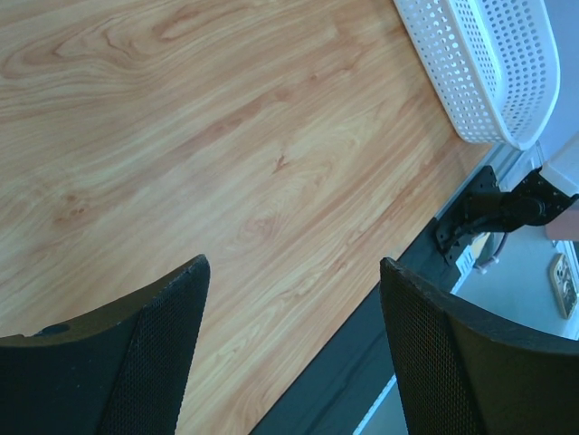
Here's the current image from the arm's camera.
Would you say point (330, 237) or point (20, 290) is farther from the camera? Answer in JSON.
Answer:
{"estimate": "point (330, 237)"}
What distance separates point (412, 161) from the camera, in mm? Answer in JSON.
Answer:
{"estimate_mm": 502}
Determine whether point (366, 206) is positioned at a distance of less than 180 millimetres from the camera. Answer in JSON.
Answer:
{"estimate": false}
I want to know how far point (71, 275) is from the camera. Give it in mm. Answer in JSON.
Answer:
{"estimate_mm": 270}
